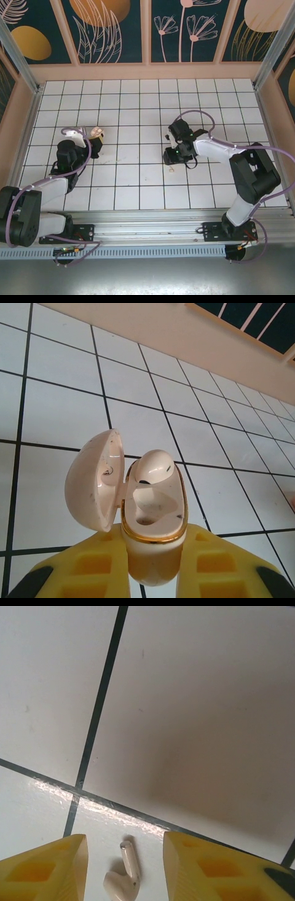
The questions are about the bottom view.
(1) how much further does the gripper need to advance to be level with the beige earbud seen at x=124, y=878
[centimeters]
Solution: 1.4
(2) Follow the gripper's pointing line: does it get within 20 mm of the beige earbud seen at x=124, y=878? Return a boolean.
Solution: False
